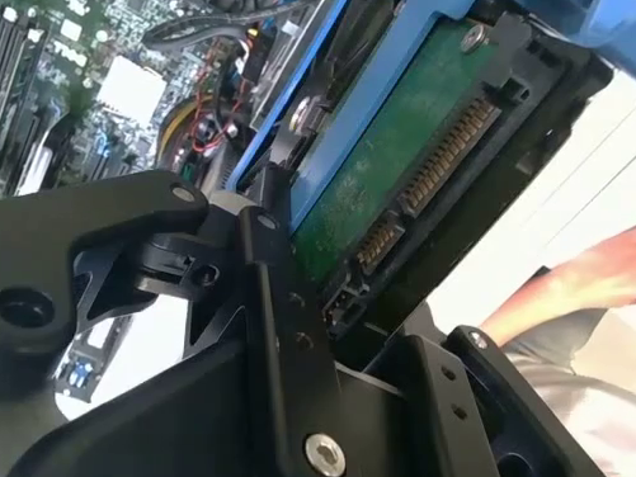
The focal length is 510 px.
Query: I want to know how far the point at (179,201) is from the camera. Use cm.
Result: About 10 cm.
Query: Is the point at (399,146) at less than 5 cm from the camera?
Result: No.
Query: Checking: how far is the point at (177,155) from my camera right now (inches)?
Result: About 15 in.
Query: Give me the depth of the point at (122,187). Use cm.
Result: About 10 cm.
